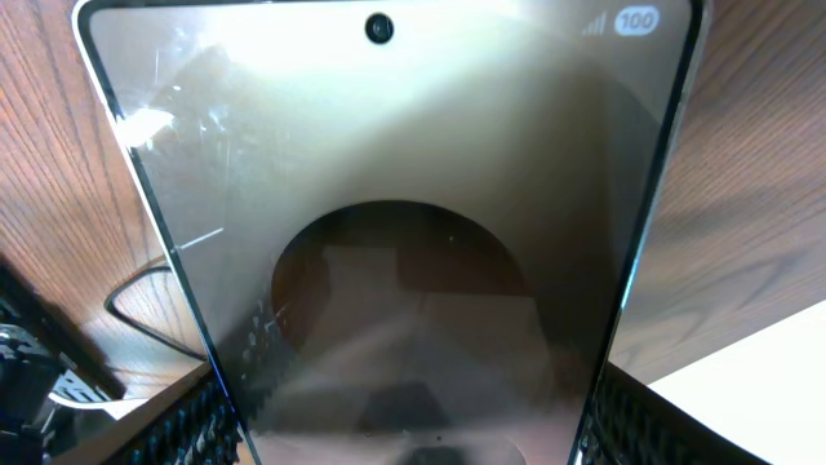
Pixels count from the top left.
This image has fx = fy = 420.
Input: The phone relative to the end effector axis, up/down, as seen from the wrist camera?
Output: Up: 53 mm.
Input: What is the distance between the camera and the phone?
Output: About 71 mm.
